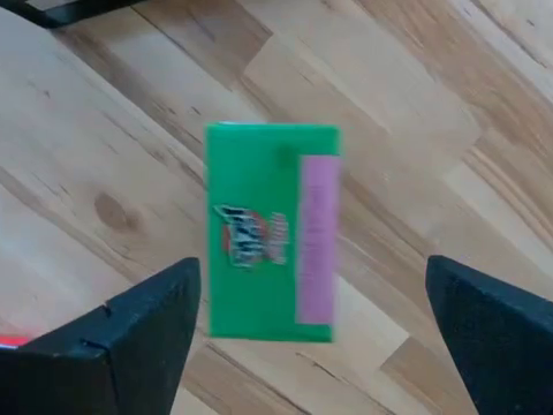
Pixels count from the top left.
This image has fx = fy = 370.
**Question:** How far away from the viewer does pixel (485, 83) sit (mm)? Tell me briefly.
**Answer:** Looking through the camera, pixel (485, 83) is about 223 mm away.

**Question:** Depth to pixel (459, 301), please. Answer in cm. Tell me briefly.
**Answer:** The z-distance from the camera to pixel (459, 301) is 8.8 cm.

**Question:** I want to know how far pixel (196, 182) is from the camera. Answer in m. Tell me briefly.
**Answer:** The camera sees pixel (196, 182) at a depth of 0.240 m.

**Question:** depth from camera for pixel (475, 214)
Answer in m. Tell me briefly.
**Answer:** Seen from the camera, pixel (475, 214) lies at a depth of 0.234 m.

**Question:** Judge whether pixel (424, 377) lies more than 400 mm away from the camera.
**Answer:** No

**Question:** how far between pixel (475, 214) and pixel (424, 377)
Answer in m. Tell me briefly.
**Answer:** The distance of pixel (475, 214) from pixel (424, 377) is about 0.115 m.

